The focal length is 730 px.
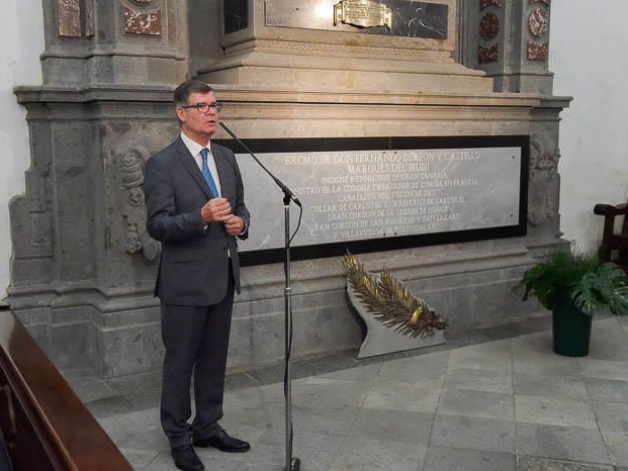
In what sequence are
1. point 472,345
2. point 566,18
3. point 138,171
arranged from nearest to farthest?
point 138,171, point 472,345, point 566,18

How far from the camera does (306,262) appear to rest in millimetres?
4890

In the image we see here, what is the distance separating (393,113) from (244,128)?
1.15 m

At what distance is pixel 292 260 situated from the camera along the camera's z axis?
15.8 feet

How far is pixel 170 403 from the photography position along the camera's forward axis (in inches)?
123

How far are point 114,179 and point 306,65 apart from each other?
59.0 inches

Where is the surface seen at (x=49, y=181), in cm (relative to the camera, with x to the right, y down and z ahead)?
(-159, -33, 436)

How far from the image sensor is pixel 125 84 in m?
4.16

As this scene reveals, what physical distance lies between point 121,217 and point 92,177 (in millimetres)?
334

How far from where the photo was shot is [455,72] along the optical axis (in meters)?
5.46

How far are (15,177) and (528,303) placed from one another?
12.8ft

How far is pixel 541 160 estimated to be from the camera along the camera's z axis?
5914 mm

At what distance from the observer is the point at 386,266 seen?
516cm

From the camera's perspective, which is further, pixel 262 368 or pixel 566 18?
pixel 566 18

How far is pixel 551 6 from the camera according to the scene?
6.54m

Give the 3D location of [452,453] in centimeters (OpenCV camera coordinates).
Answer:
(64, 100, 335)

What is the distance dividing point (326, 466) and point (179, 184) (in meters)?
1.39

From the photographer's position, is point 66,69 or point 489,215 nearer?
point 66,69

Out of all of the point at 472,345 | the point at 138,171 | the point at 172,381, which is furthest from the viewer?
the point at 472,345

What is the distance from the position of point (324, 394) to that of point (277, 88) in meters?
1.90

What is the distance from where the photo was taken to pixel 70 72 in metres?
4.31

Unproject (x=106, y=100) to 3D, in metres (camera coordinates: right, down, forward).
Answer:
(-1.18, -0.77, 4.12)
